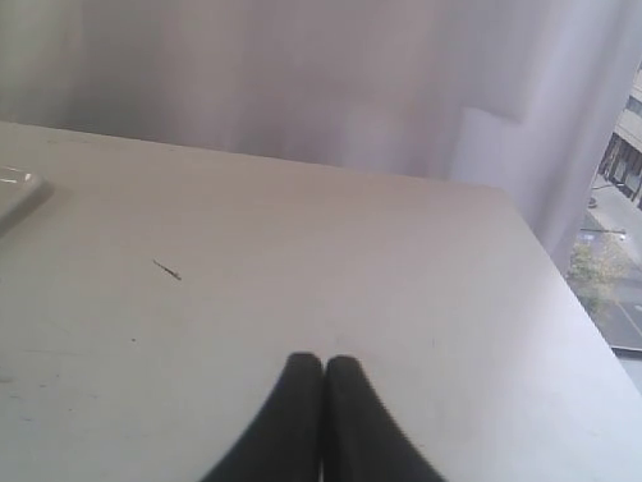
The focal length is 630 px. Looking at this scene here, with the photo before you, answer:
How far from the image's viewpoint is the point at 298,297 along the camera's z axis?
1.587ft

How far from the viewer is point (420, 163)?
2.577 feet

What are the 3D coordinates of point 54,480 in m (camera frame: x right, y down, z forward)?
(-0.132, 0.118, 0.318)

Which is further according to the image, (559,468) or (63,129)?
(63,129)

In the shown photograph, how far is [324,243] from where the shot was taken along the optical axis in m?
0.56

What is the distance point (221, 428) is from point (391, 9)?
516mm

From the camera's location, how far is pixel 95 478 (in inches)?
12.66

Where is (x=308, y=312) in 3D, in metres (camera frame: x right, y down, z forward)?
(-0.009, 0.053, 0.467)

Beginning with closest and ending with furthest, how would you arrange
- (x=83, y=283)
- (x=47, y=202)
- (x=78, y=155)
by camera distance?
(x=83, y=283)
(x=47, y=202)
(x=78, y=155)

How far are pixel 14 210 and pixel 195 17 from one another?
0.30 meters

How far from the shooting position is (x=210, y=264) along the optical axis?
51.2cm

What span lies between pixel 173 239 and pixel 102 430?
8.55 inches

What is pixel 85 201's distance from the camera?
0.58 meters

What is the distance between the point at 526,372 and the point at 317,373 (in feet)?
1.19

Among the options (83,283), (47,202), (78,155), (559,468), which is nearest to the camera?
(559,468)

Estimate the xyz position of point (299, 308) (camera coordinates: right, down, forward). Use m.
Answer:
(-0.016, 0.051, 0.471)

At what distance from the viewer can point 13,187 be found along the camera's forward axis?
22.98 inches

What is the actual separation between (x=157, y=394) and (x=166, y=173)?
1.082 feet

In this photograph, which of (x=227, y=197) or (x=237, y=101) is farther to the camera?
(x=237, y=101)

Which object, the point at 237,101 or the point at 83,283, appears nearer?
the point at 83,283

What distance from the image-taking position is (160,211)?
0.58 meters

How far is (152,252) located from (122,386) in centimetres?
15.9

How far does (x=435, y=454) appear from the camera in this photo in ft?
1.18
